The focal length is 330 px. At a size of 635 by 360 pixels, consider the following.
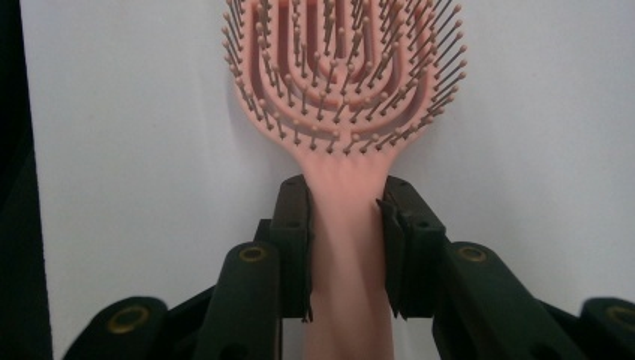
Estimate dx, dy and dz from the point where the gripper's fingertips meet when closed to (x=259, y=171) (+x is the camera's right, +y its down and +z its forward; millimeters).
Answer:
(-29, -9, 2)

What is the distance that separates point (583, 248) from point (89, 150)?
0.188m

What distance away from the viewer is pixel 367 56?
0.091 m

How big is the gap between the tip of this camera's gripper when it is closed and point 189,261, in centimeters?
5.8

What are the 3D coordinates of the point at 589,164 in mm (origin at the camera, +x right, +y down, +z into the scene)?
(108, -6, 127)

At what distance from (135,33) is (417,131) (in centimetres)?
10.8

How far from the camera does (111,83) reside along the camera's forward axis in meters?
0.119

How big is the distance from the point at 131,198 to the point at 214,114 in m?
0.042

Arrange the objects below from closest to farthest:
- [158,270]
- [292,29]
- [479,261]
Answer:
[479,261] < [292,29] < [158,270]

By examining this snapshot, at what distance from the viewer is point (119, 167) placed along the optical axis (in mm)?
117

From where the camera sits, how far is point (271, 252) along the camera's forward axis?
6.8 cm

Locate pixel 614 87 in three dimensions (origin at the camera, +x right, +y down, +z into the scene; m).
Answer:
(0.121, -0.037, 0.131)

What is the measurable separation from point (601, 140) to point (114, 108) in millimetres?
188

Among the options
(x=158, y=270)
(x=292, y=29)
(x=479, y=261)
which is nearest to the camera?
(x=479, y=261)

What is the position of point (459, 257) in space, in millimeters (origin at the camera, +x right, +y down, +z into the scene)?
(29, 16, 66)

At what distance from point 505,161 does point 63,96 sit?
0.168m

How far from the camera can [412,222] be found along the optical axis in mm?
72

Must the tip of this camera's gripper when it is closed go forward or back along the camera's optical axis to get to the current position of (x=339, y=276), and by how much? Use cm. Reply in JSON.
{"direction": "back", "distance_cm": 3.0}

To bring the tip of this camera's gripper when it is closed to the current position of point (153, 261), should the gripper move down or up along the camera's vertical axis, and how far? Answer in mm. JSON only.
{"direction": "down", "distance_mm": 22}

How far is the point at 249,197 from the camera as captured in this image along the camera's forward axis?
0.116 meters

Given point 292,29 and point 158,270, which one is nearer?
point 292,29

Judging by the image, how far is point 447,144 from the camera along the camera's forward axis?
0.402 feet

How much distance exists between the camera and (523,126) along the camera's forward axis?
128 mm

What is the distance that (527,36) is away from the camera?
13.1 cm

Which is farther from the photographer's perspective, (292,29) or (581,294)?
(581,294)

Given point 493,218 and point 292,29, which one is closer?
point 292,29

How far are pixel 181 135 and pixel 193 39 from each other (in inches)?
1.44
